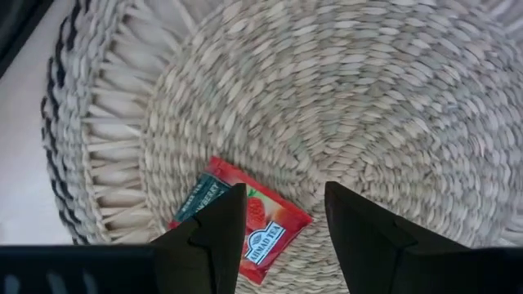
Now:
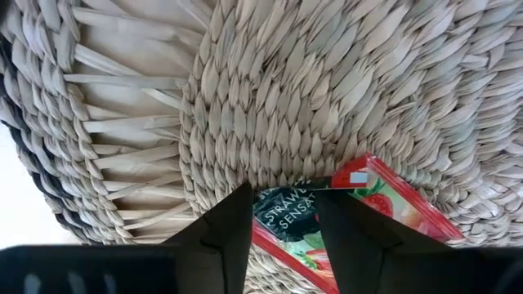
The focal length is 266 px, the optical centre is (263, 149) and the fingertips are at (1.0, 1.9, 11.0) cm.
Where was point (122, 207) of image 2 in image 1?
[103, 205]
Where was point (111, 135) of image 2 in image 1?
[101, 153]
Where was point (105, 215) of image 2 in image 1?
[91, 211]
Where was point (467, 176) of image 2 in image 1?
[311, 171]
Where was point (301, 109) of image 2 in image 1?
[203, 133]
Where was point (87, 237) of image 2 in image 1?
[77, 231]
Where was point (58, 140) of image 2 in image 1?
[71, 157]
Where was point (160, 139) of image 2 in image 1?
[128, 155]
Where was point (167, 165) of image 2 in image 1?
[132, 173]
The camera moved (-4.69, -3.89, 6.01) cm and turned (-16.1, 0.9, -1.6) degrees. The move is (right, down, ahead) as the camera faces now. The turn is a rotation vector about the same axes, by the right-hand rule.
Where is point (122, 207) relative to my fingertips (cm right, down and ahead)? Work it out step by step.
Match in image 1: (103, 205)
Lens distortion: small
Without the rotation = (103, 205) rotated by (16.1, -0.9, 1.6) degrees = (100, 125)
Disparity in y = 125 - 207 = -82 px
Pixels from centre = 125 - 149 = -24 px
Depth = (focal length * move down - pixels from centre * move ahead) / disparity = (266 * (-3.89) - (-24) * 6.01) / (-82) = (-1034.74 - (-144.24)) / (-82) = -890.5 / (-82) = 10.9 cm
Right of the camera = (x - centre x) * depth / focal length = (122 - 263) * 10.9 / 266 = -5.8 cm
Down from the camera = (y - centre y) * depth / focal length = (207 - 149) * 10.9 / 266 = 2.4 cm
From the fingertips = (right, down, depth) - fingertips = (-5.8, 2.4, 10.9) - (1.0, 1.9, 11.0) = (-6.8, 0.5, -0.1) cm
Would the fingertips close on that exact spot? no
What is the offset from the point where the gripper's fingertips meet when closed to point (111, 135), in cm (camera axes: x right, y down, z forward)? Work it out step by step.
Match in image 1: (101, 153)
Lens distortion: small
Without the rotation = (101, 153) rotated by (16.1, -0.9, 1.6) degrees = (90, 71)
Disparity in y = 71 - 135 = -64 px
Pixels from centre = 71 - 149 = -78 px
Depth = (focal length * move down - pixels from centre * move ahead) / disparity = (266 * (-3.89) - (-78) * 6.01) / (-64) = (-1034.74 - (-468.78)) / (-64) = -565.96 / (-64) = 8.8 cm
Right of the camera = (x - centre x) * depth / focal length = (111 - 263) * 8.8 / 266 = -5.0 cm
Down from the camera = (y - centre y) * depth / focal length = (135 - 149) * 8.8 / 266 = -0.5 cm
From the fingertips = (right, down, depth) - fingertips = (-5.0, -0.5, 8.8) - (1.0, 1.9, 11.0) = (-6.0, -2.4, -2.2) cm
Would the fingertips close on that exact spot? no
